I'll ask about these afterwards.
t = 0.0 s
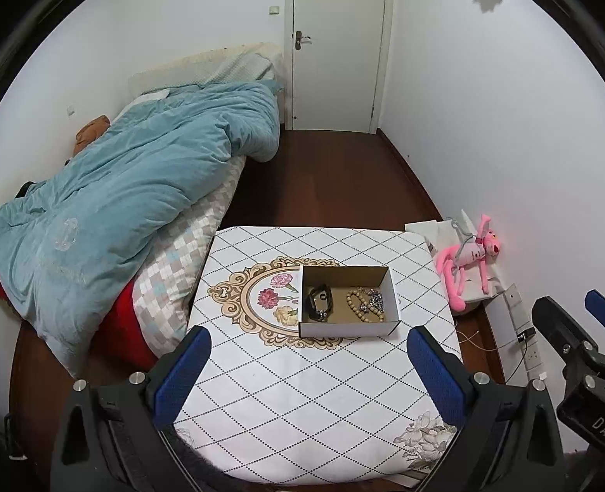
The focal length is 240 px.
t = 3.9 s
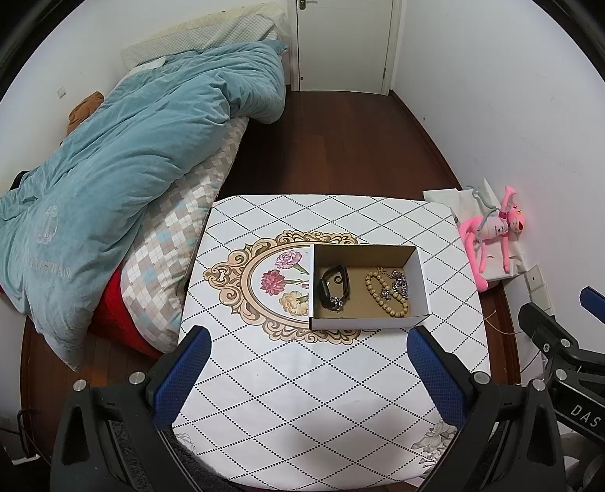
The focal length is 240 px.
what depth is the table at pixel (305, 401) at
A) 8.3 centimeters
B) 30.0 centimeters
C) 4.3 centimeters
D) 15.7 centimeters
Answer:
B) 30.0 centimeters
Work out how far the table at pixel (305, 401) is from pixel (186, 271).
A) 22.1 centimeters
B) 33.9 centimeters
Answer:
B) 33.9 centimeters
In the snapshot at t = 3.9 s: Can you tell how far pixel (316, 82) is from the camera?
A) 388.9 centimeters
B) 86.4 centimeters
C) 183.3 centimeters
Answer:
C) 183.3 centimeters
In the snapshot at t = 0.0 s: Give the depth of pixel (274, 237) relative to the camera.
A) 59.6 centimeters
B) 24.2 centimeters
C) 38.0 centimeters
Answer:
A) 59.6 centimeters
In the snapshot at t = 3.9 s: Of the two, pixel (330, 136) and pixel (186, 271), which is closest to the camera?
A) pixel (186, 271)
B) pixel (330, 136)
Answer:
A) pixel (186, 271)
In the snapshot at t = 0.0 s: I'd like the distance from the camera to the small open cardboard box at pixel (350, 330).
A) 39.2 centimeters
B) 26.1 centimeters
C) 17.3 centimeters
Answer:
A) 39.2 centimeters
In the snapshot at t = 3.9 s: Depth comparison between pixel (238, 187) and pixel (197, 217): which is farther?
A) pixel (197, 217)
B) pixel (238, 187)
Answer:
B) pixel (238, 187)
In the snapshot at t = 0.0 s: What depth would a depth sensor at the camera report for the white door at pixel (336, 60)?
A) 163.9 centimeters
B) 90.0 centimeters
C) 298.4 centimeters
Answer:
A) 163.9 centimeters
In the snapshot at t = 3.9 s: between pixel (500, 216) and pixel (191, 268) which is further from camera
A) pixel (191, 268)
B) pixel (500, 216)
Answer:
B) pixel (500, 216)
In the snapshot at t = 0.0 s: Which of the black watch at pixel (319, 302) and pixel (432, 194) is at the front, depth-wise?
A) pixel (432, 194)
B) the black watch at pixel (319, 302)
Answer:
B) the black watch at pixel (319, 302)
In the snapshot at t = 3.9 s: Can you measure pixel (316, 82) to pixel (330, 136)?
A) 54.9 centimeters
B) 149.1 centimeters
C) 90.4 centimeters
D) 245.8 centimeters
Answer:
C) 90.4 centimeters
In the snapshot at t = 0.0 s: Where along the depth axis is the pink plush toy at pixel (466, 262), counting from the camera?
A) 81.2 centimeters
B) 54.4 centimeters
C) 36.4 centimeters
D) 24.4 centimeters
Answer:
A) 81.2 centimeters
